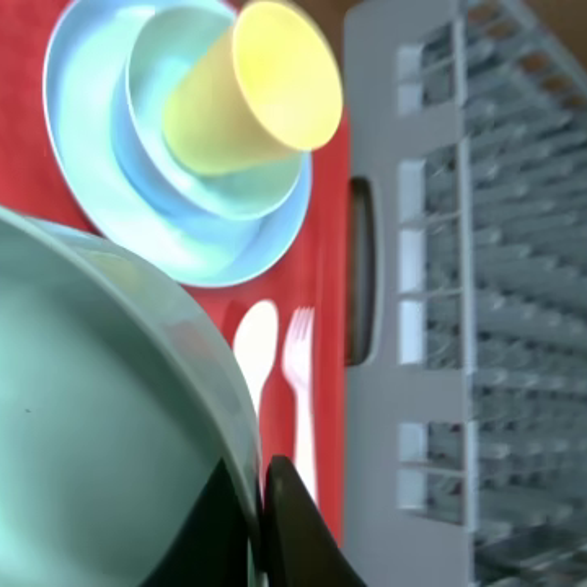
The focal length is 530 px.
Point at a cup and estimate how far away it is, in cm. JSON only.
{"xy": [276, 124], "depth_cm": 27.4}
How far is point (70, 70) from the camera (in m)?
0.281
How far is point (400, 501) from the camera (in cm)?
35.2
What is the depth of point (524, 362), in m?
0.546
